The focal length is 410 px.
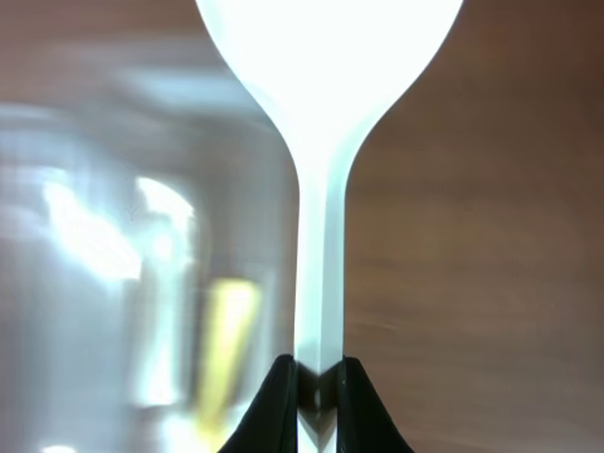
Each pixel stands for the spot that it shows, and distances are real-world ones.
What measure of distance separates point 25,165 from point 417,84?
0.341 meters

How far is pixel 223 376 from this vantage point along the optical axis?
325 mm

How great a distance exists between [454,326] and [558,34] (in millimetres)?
234

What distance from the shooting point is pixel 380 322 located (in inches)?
12.16

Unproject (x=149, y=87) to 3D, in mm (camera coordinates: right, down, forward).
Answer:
(-128, -117, 348)

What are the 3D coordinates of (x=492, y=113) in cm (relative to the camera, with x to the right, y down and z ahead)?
(14.5, -8.6, 30.3)

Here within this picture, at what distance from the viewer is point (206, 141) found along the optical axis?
1.107 feet

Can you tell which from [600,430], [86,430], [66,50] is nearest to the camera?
[600,430]

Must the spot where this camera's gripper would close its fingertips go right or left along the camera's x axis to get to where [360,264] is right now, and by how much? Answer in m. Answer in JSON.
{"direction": "right", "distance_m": 0.042}

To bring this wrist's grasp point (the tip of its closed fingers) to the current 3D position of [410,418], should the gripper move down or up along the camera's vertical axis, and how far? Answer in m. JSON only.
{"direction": "down", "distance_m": 0.109}

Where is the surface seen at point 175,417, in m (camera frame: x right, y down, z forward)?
(-0.099, 0.151, 0.326)

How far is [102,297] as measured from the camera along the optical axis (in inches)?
13.60

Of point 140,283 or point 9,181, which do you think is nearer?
point 140,283

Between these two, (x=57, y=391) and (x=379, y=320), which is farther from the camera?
(x=57, y=391)

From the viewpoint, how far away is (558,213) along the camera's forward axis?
292 mm

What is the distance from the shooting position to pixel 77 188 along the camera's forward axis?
0.355 meters

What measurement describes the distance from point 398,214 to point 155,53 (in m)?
0.245

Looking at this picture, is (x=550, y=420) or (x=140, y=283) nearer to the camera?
(x=550, y=420)

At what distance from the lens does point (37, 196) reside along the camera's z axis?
362 mm

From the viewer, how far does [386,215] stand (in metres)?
0.312

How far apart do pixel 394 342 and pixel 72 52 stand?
369mm

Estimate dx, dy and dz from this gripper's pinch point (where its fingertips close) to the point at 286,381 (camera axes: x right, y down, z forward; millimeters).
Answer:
(-6, -5, -17)

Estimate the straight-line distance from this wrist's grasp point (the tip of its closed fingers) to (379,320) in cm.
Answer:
22.4

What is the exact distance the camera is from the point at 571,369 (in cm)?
28.4

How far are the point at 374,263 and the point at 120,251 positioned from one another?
0.687ft

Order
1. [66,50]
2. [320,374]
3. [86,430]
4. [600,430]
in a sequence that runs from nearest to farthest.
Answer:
[320,374], [600,430], [86,430], [66,50]

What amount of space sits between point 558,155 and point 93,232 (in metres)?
0.375
